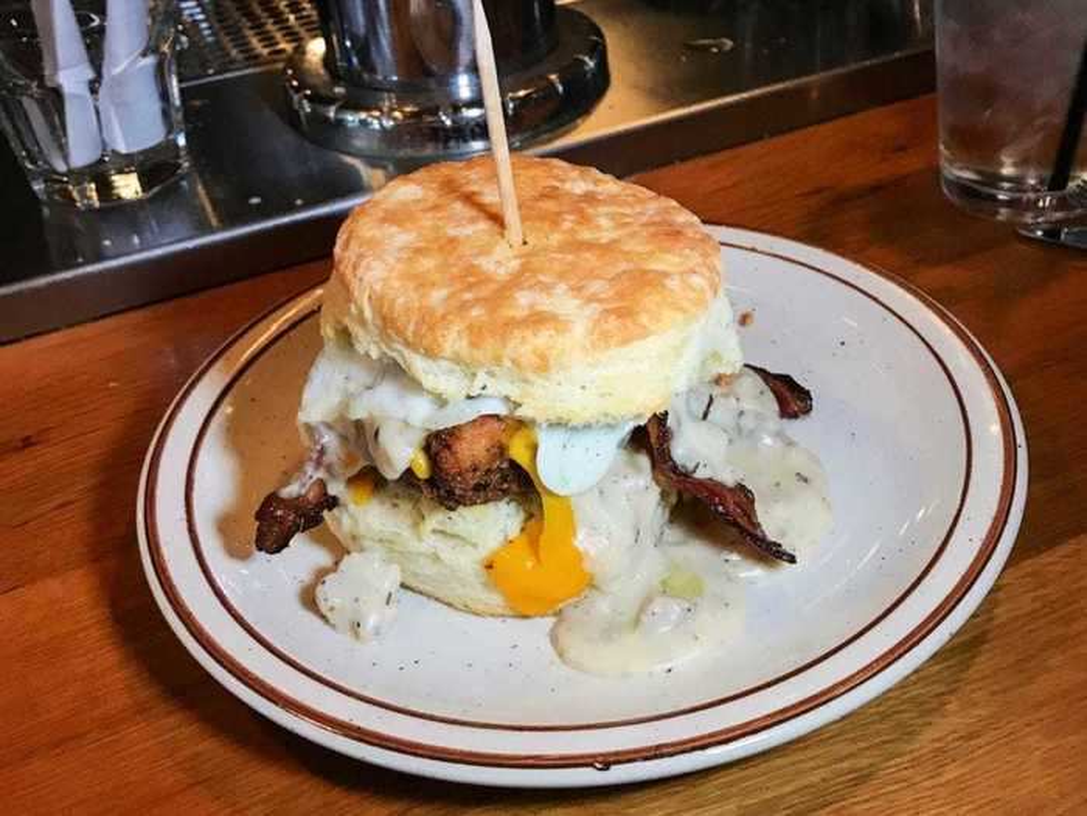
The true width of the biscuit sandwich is 0.123 m.
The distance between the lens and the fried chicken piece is 0.505 m.
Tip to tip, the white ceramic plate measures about 0.230 m.
